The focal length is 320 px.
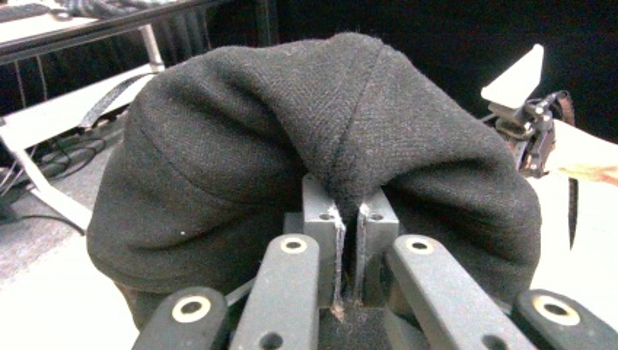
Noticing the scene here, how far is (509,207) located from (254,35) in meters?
1.636

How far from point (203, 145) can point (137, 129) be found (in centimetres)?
2.3

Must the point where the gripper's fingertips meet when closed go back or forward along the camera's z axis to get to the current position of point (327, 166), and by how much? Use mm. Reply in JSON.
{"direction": "back", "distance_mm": 27}

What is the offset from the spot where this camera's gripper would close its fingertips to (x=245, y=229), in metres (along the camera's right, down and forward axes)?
(-0.035, 0.015, 0.015)

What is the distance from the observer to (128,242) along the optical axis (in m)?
0.110

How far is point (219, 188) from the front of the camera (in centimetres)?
9.7

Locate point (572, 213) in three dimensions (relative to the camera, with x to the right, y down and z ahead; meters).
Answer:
(0.401, 0.058, 0.478)

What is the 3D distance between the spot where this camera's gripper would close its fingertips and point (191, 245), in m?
0.058

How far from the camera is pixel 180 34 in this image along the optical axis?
2141 millimetres

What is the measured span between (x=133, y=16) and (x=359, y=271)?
1.283 meters

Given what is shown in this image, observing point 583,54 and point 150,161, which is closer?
point 150,161

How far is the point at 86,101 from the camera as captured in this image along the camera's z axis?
1.549 metres

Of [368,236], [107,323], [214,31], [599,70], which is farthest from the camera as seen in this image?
[214,31]

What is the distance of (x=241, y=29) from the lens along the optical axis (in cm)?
157.0

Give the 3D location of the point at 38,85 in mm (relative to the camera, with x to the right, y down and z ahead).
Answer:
(-1417, -471, 1644)

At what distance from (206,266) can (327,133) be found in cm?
7.8

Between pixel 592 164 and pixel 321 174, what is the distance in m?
0.473

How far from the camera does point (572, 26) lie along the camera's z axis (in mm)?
1007

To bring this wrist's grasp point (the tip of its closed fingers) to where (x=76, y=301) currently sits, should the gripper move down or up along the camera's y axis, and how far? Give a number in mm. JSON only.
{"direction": "down", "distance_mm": 146}

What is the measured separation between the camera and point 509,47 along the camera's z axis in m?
1.126

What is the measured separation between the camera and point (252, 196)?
0.107 meters

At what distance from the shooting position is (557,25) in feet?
3.361

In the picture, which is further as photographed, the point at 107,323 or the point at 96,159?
the point at 96,159

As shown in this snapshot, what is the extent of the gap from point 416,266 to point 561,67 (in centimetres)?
135.9

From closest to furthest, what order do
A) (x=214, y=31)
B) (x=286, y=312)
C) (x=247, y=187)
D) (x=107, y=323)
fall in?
(x=286, y=312)
(x=247, y=187)
(x=107, y=323)
(x=214, y=31)

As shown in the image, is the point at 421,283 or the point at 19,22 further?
the point at 19,22

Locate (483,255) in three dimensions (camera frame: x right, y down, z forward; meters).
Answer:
(0.061, 0.028, 0.111)
